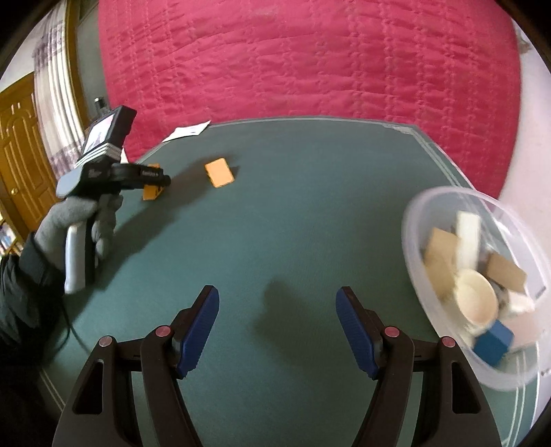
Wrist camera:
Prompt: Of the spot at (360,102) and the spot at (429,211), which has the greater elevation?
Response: spot at (360,102)

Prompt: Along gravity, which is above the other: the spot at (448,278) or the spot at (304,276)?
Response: spot at (448,278)

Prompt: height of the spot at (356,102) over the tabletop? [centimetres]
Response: 4.4

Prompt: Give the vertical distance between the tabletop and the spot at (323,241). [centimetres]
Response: 0.0

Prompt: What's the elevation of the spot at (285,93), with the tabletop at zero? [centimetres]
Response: 7.0

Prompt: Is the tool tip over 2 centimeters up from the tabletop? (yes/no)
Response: yes

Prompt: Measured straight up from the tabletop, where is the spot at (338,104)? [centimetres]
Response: 3.4

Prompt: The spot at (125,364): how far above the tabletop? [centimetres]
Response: 8.0

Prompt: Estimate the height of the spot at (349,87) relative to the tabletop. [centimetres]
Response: 9.0

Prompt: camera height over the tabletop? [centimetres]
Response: 14.9

